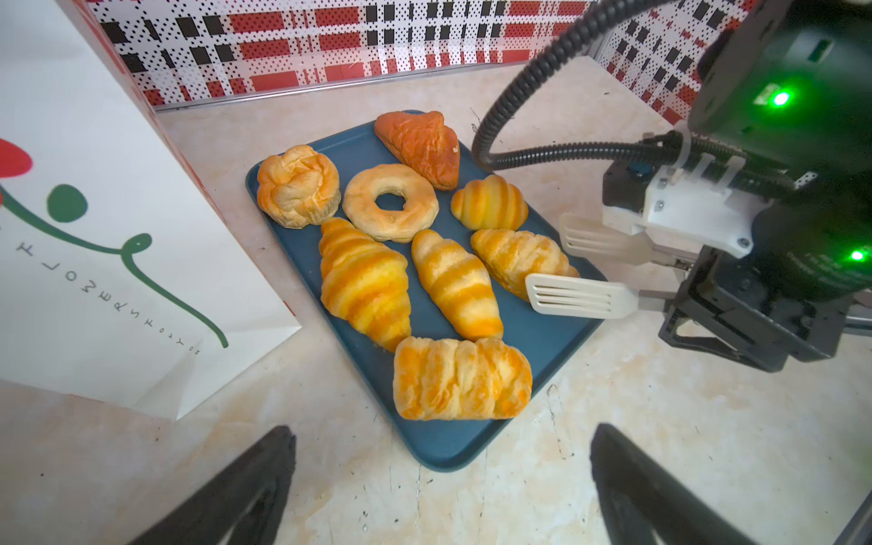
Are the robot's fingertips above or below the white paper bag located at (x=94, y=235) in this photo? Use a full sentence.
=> The robot's fingertips appear below the white paper bag located at (x=94, y=235) in the photo.
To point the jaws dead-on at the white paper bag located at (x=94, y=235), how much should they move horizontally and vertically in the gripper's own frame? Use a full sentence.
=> The in-plane displacement from the gripper axis to the white paper bag located at (x=94, y=235) amounts to 15.5 cm left and 3.8 cm up.
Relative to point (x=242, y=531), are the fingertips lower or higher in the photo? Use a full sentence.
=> The fingertips are higher in the photo.
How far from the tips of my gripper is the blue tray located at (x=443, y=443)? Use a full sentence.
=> The distance from the fingertips to the blue tray located at (x=443, y=443) is 18.1 cm.
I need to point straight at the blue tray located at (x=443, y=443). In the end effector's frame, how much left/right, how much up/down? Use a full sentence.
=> To line the gripper up with the blue tray located at (x=443, y=443) in its own frame, it should move 0.2 cm right and 14.7 cm down.
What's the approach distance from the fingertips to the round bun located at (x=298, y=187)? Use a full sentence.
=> Projected onto the approach axis, the distance from the fingertips to the round bun located at (x=298, y=187) comes to 24.7 cm.
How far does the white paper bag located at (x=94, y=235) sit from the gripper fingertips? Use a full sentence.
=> The Euclidean distance from the gripper fingertips to the white paper bag located at (x=94, y=235) is 17.4 cm.
